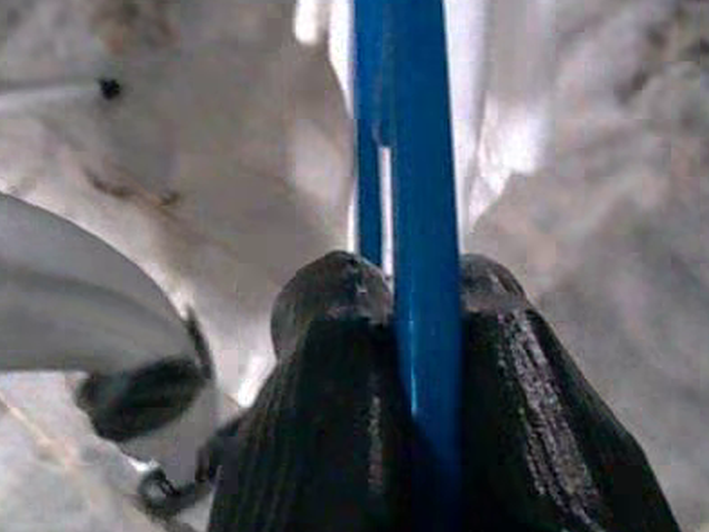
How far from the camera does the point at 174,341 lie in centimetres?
45.5

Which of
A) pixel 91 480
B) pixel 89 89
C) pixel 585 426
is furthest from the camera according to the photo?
pixel 89 89

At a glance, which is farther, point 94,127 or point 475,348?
point 94,127

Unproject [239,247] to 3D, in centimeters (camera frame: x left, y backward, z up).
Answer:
(13.8, -87.0, 2.1)

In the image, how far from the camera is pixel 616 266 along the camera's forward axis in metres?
0.818

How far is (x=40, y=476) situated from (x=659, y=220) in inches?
29.26

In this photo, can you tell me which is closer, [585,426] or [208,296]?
[585,426]

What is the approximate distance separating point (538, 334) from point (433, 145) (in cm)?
2.1

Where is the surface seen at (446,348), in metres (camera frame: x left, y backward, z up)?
(-0.008, -0.066, -0.007)

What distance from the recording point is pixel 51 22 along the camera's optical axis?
1034 millimetres

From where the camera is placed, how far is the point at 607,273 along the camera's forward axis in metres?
0.816

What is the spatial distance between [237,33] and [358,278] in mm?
975

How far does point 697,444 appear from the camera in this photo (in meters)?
0.743

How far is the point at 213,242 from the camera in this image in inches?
34.38

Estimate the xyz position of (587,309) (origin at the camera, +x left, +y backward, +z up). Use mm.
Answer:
(-255, -802, -48)

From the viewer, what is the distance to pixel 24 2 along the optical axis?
3.459 ft

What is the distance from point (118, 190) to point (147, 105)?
0.129 m

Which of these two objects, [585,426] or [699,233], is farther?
[699,233]

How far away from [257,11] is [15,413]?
1.970 feet

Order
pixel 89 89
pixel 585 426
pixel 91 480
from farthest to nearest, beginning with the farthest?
pixel 89 89 → pixel 91 480 → pixel 585 426

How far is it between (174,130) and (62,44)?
23.5cm

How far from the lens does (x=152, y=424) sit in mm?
470

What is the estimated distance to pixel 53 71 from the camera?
3.270ft
